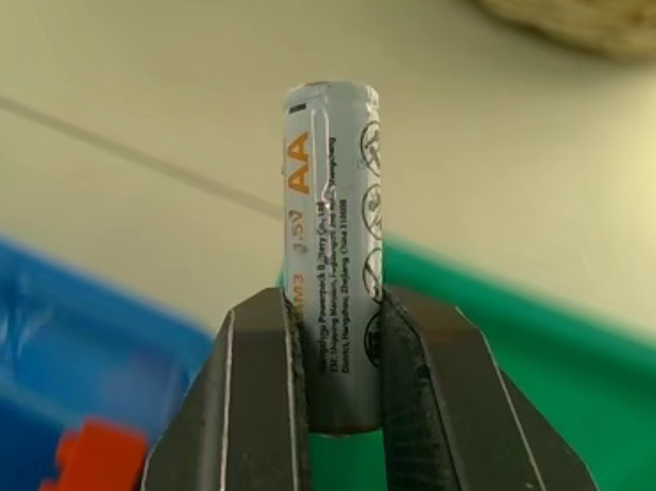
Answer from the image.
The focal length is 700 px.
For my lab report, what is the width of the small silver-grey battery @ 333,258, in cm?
1.3
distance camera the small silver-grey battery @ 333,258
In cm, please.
9.0
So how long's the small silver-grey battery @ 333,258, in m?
0.046
